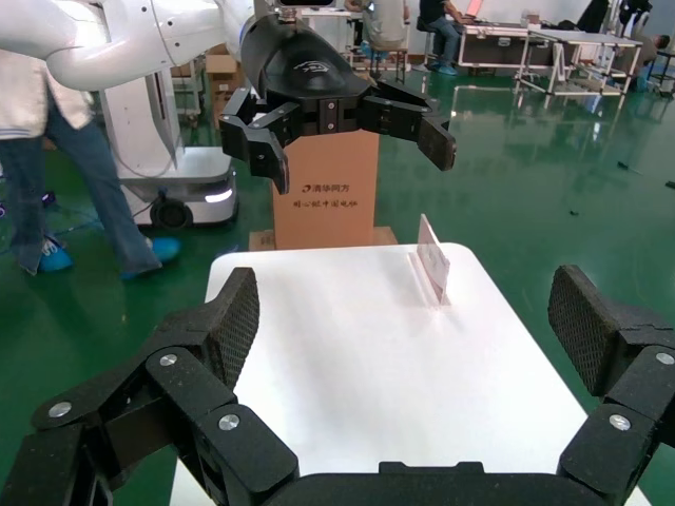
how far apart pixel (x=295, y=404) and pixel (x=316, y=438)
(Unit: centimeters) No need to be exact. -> 7
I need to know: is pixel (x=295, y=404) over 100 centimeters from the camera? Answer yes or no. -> no
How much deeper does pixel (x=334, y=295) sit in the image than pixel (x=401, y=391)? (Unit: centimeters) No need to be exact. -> 20
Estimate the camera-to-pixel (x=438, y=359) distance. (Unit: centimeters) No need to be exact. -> 72
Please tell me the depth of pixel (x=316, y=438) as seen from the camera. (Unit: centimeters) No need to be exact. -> 62
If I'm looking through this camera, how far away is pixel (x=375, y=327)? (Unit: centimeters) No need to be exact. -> 80
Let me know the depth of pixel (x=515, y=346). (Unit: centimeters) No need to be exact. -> 73
